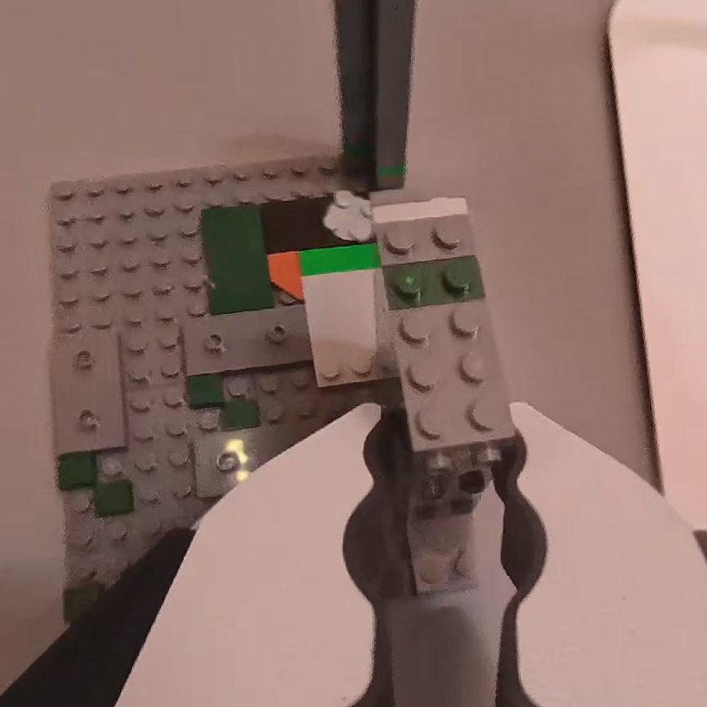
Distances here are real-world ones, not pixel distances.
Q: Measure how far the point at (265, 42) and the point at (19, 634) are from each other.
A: 18.1 cm
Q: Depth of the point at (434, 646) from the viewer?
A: 16.0 cm
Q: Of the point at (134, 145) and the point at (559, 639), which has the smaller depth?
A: the point at (559, 639)
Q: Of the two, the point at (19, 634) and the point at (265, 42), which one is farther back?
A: the point at (265, 42)
